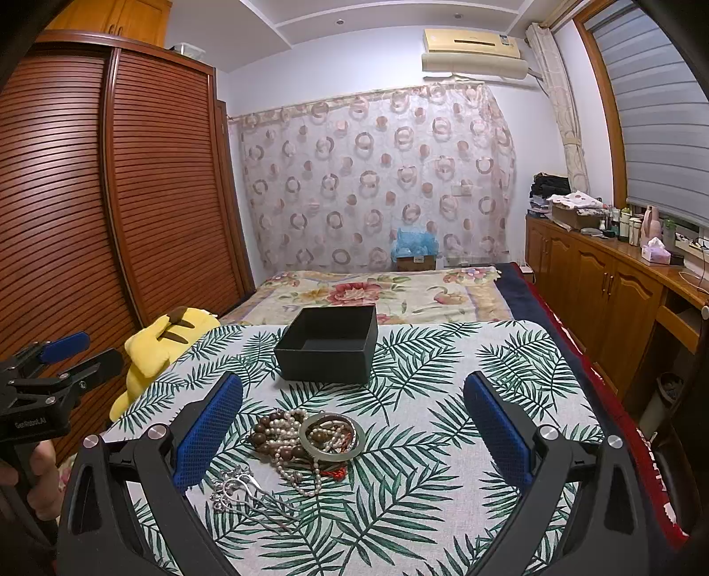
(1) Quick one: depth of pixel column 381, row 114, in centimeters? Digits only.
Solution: 180.8
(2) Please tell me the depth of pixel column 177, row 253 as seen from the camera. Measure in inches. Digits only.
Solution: 39.7
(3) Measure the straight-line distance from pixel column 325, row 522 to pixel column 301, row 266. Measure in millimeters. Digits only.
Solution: 2338
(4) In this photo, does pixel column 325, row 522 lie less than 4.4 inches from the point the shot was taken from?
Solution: nope
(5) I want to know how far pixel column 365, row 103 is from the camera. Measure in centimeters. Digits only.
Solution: 178.6
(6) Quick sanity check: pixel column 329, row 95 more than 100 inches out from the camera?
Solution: nope
